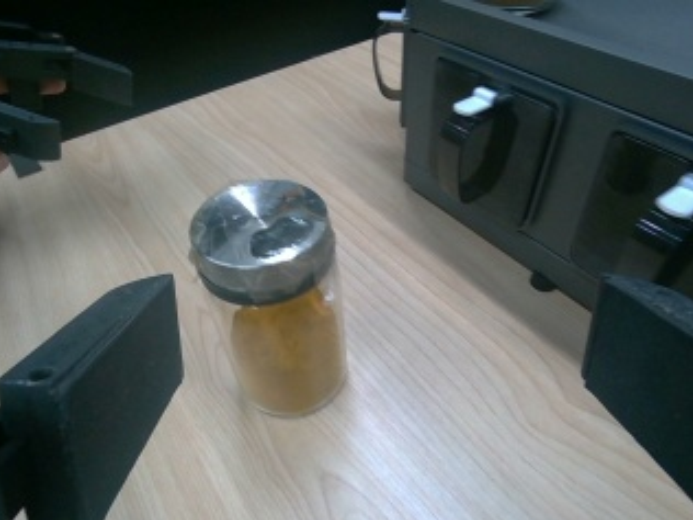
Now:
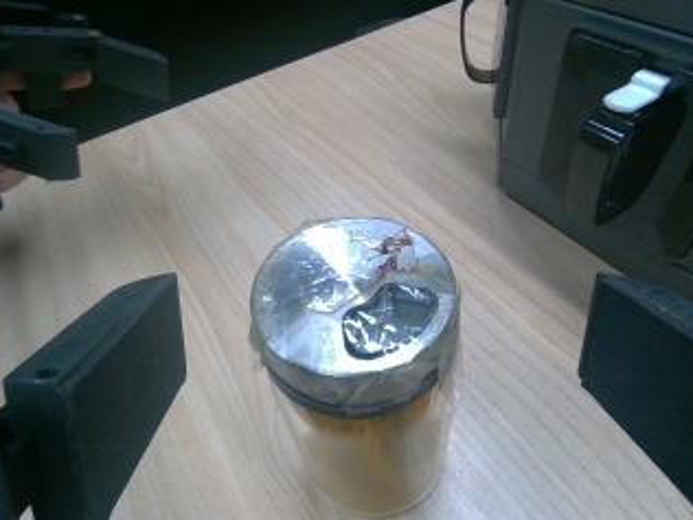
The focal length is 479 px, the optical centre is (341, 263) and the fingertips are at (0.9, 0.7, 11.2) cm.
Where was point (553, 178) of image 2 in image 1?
[432, 167]
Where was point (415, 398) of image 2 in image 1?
[300, 291]
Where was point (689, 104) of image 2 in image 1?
[518, 114]
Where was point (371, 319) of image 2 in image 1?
[269, 236]
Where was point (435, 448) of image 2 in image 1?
[329, 347]
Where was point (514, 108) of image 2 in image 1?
[409, 118]
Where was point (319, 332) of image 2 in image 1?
[234, 245]
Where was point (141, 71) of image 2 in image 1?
[109, 81]
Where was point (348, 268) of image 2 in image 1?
[257, 208]
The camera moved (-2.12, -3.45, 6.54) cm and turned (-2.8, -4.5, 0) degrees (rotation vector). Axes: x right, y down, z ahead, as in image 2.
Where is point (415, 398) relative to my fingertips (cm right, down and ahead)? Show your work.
Match in image 1: (300, 291)
Lens distortion: small
With the camera's turn undone = (300, 291) rotated by (2.8, 4.5, 0) degrees = (338, 267)
Disparity in y = 267 − 398 = -131 px
Pixels from centre = 267 − 263 = 4 px
Depth = (focal length × move down − pixels from centre × move ahead) ÷ disparity = (479 × (-3.45) − 4 × 6.54) ÷ (-131) = (-1652.55 − 26.16) ÷ (-131) = -1678.71 ÷ (-131) = 12.8 cm
Right of the camera = (x − centre x) × depth ÷ focal length = (415 − 341) × 12.8 ÷ 479 = 2.0 cm
Down from the camera = (y − centre y) × depth ÷ focal length = (398 − 263) × 12.8 ÷ 479 = 3.6 cm
Offset = (right, down, depth) − fingertips = (2.0, 3.6, 12.8) − (0.9, 0.7, 11.2) = (1.1, 2.9, 1.6) cm
Between the fingers? no
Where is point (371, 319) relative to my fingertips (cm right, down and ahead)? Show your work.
Match in image 1: (269, 236)
Lens distortion: small
With the camera's turn undone = (269, 236) rotated by (2.8, 4.5, 0) degrees = (307, 213)
Disparity in y = 213 − 319 = -106 px
Pixels from centre = 213 − 263 = -50 px
Depth = (focal length × move down − pixels from centre × move ahead) ÷ disparity = (479 × (-3.45) − (-50) × 6.54) ÷ (-106) = (-1652.55 − (-327)) ÷ (-106) = -1325.55 ÷ (-106) = 12.5 cm
Right of the camera = (x − centre x) × depth ÷ focal length = (371 − 341) × 12.5 ÷ 479 = 0.8 cm
Down from the camera = (y − centre y) × depth ÷ focal length = (319 − 263) × 12.5 ÷ 479 = 1.5 cm
Offset = (right, down, depth) − fingertips = (0.8, 1.5, 12.5) − (0.9, 0.7, 11.2) = (-0.1, 0.8, 1.3) cm
Between the fingers? maybe
